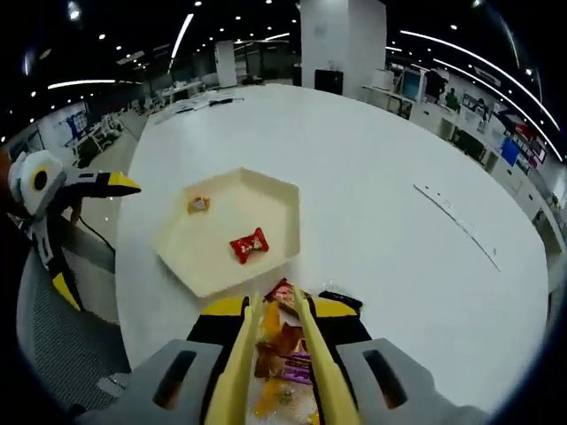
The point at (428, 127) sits 141.7 centimetres from the camera.
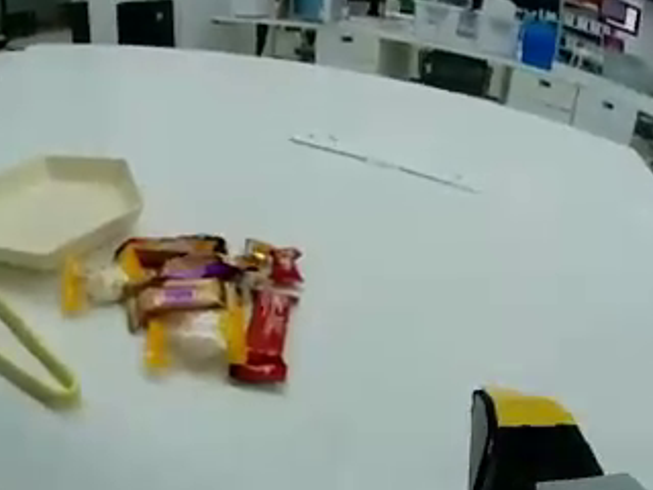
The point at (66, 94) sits 80.0 centimetres from the camera.
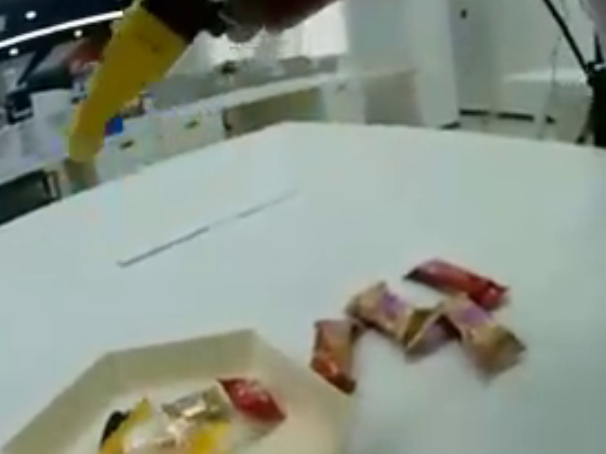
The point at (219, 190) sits 82.0 centimetres from the camera.
